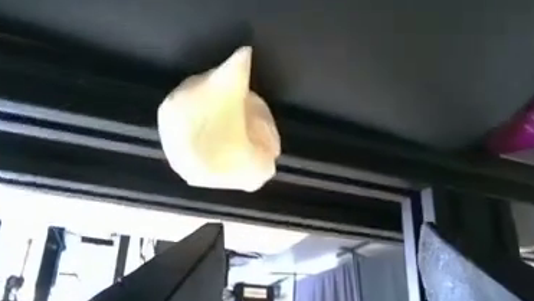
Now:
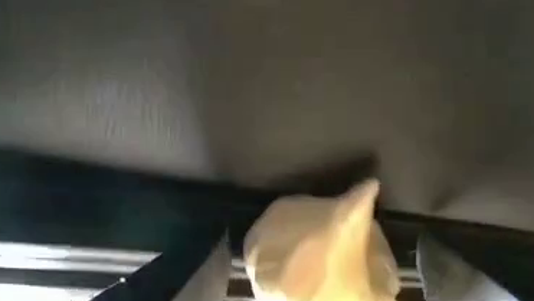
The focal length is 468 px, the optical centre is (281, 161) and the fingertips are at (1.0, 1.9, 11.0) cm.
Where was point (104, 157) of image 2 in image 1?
[48, 22]
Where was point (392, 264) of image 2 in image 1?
[274, 133]
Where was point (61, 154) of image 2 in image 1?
[14, 16]
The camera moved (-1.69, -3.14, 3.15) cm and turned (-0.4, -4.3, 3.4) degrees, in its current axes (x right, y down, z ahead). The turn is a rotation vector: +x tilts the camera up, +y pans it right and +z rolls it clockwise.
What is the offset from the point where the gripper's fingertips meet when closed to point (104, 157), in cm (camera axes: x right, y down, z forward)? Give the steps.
Same point in image 1: (48, 22)
Lens distortion: small
With the camera's turn undone = (48, 22) rotated by (0.4, 4.3, -3.4) degrees = (82, 36)
Shift in y = 36 - 157 = -121 px
Pixels from centre = 36 - 161 = -125 px
Depth = (focal length · move down - pixels from centre · move ahead) / shift = (468 · (-3.14) - (-125) · 3.15) / (-121) = (-1469.52 - (-393.75)) / (-121) = -1075.77 / (-121) = 8.9 cm
Right of the camera = (x - centre x) · depth / focal length = (104 - 281) · 8.9 / 468 = -3.4 cm
Down from the camera = (y - centre y) · depth / focal length = (157 - 161) · 8.9 / 468 = -0.1 cm
From the fingertips = (right, down, depth) - fingertips = (-3.4, -0.1, 8.9) - (1.0, 1.9, 11.0) = (-4.4, -2.0, -2.1) cm
Between the fingers? no
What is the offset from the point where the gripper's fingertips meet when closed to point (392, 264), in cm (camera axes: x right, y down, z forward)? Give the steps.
Same point in image 1: (274, 133)
Lens distortion: small
With the camera's turn undone = (274, 133) rotated by (0.4, 4.3, -3.4) degrees = (307, 129)
Shift in y = 129 - 264 = -135 px
Pixels from centre = 129 - 161 = -32 px
Depth = (focal length · move down - pixels from centre · move ahead) / shift = (468 · (-3.14) - (-32) · 3.15) / (-135) = (-1469.52 - (-100.8)) / (-135) = -1368.72 / (-135) = 10.1 cm
Right of the camera = (x - centre x) · depth / focal length = (392 - 281) · 10.1 / 468 = 2.4 cm
Down from the camera = (y - centre y) · depth / focal length = (264 - 161) · 10.1 / 468 = 2.2 cm
From the fingertips = (right, down, depth) - fingertips = (2.4, 2.2, 10.1) - (1.0, 1.9, 11.0) = (1.4, 0.3, -0.9) cm
Between the fingers? yes
